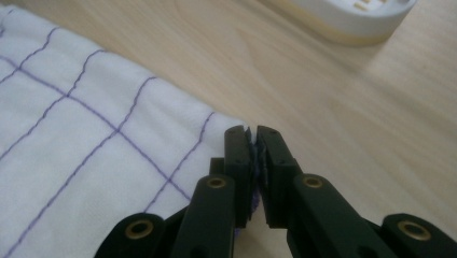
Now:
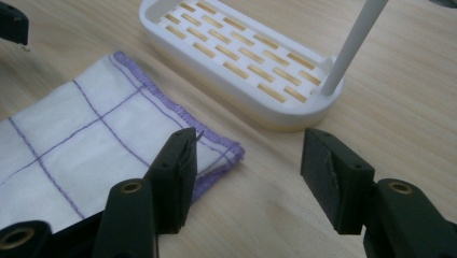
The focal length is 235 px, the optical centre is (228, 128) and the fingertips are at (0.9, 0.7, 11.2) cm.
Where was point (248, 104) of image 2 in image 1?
[314, 9]
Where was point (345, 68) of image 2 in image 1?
out of view
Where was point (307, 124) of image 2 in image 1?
[381, 34]
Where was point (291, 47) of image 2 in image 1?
out of view
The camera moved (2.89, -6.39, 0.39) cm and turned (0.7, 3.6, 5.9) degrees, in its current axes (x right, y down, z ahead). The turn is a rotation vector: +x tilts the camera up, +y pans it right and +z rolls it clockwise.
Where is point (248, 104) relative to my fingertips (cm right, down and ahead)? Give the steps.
Same point in image 1: (314, 9)
Lens distortion: small
Corrected for the turn = (314, 9) rotated by (-0.7, -3.6, -5.9) degrees = (285, 8)
Parallax in y = 8 - 104 = -96 px
Pixels from centre = 8 - 128 = -120 px
Depth = (focal length · move down - pixels from centre · move ahead) / parallax = (235 · (-6.39) - (-120) · 0.39) / (-96) = (-1501.65 - (-46.8)) / (-96) = -1454.85 / (-96) = 15.2 cm
Right of the camera = (x - centre x) · depth / focal length = (248 - 228) · 15.2 / 235 = 1.3 cm
Down from the camera = (y - centre y) · depth / focal length = (104 - 128) · 15.2 / 235 = -1.6 cm
Offset = (right, down, depth) - fingertips = (1.3, -1.6, 15.2) - (0.9, 0.7, 11.2) = (0.4, -2.3, 4.0) cm
Would the fingertips close on that exact spot? no
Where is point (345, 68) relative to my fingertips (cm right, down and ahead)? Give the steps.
Same point in image 1: out of view, so can't triangulate
Depth by eye ≈ 12.1 cm
Right of the camera = (x - centre x) · depth / focal length = (345 - 228) · 12.1 / 235 = 6.0 cm
Down from the camera = (y - centre y) · depth / focal length = (68 - 128) · 12.1 / 235 = -3.1 cm
Offset = (right, down, depth) - fingertips = (6.0, -3.1, 12.1) - (0.9, 0.7, 11.2) = (5.1, -3.8, 0.9) cm
Would the fingertips close on that exact spot? no
